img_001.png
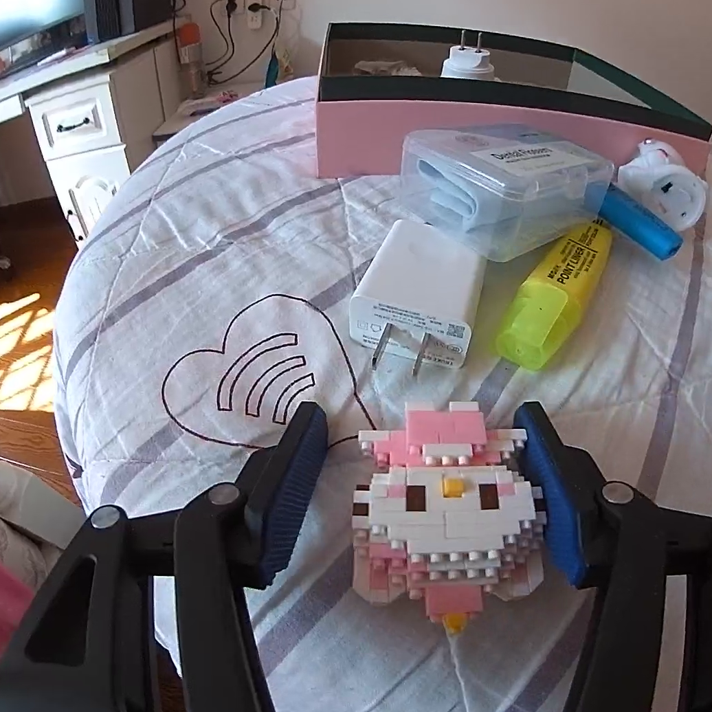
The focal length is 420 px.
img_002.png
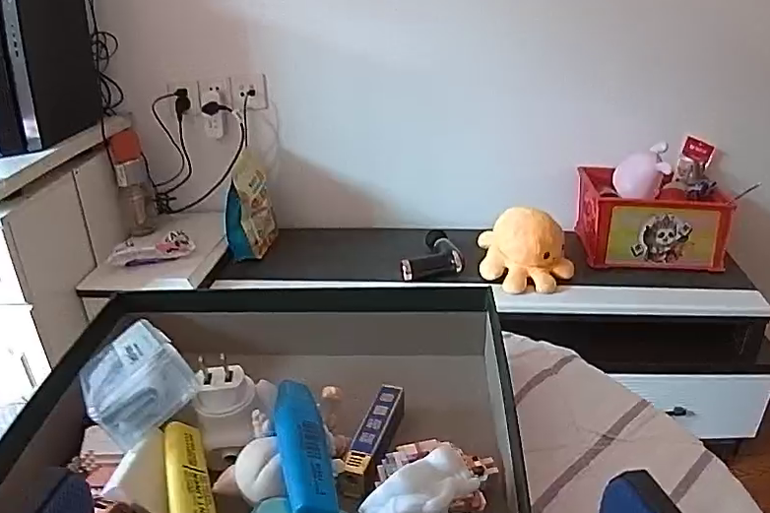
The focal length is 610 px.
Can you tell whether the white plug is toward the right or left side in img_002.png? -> left
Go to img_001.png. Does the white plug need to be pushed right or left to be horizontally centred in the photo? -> left
